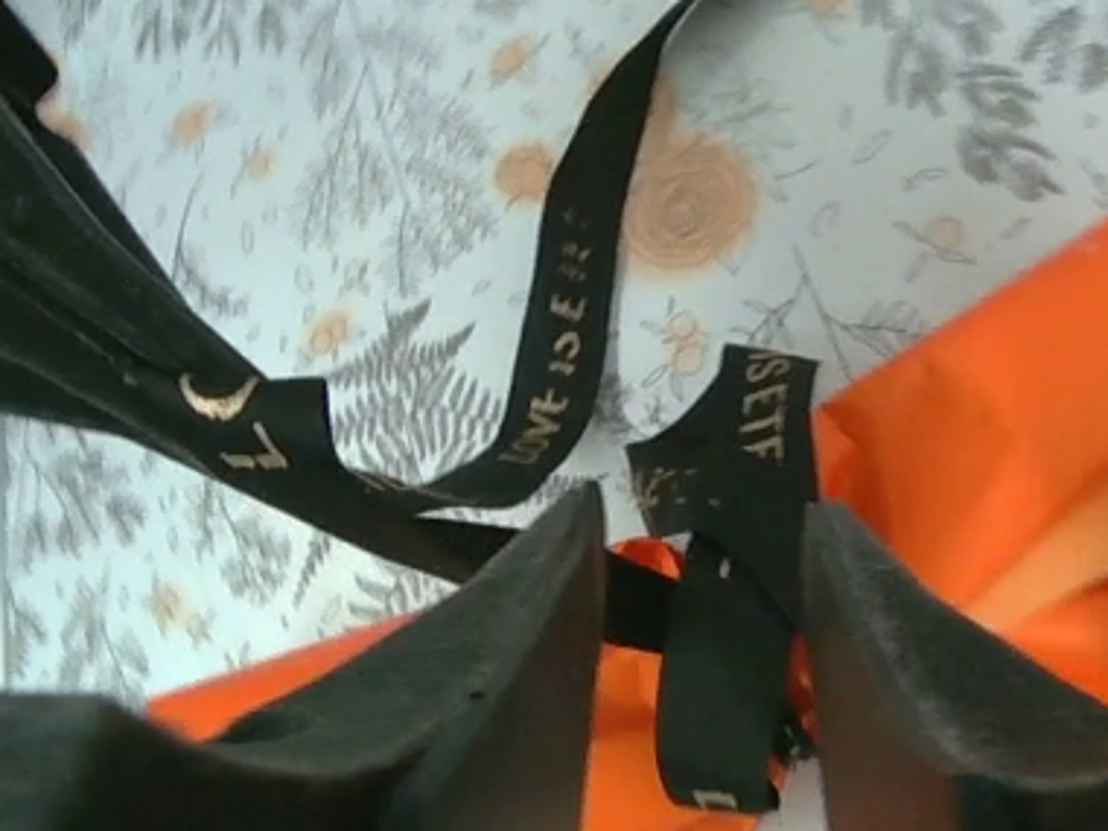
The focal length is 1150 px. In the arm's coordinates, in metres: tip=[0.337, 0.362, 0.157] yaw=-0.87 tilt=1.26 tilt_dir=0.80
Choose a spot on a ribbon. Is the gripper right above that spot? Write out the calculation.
Ribbon: pixel (724, 686)
Going straight down, the gripper lands at: (887, 665)
Gap right in the picture ≈ -0.018 m
Gap up in the picture ≈ -0.012 m
Picture right, in the arm's axes = (cos(yaw), sin(yaw)) = (cos(-0.87), sin(-0.87)) = (0.645, -0.764)
Picture up, in the arm's axes = (-sin(yaw), cos(yaw)) = (0.764, 0.645)
Move = gap right · picture right + gap up · picture up = -0.018 · (0.645, -0.764) + (-0.012) · (0.764, 0.645) = (-0.021, 0.006) m
Goal = tip + move = (0.337, 0.362) + (-0.021, 0.006) = (0.316, 0.368) m
Distance to move = √((-0.021)² + 0.006²) = 0.022 m
Lined up (within 0.02 m)? 0.022 ≥ 0.02, so no
